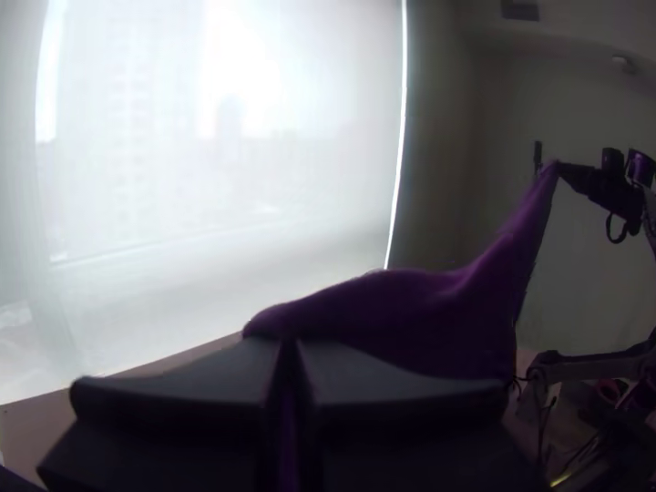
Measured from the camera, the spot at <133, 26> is 18.1 in away.
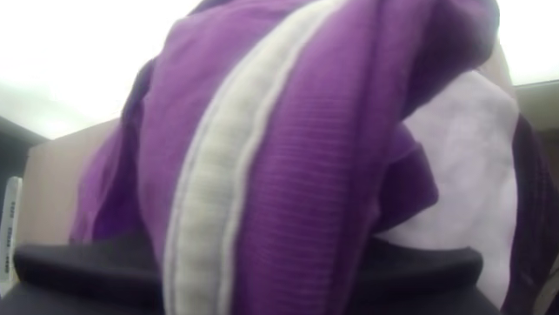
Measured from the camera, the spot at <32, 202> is 24.2 in away.
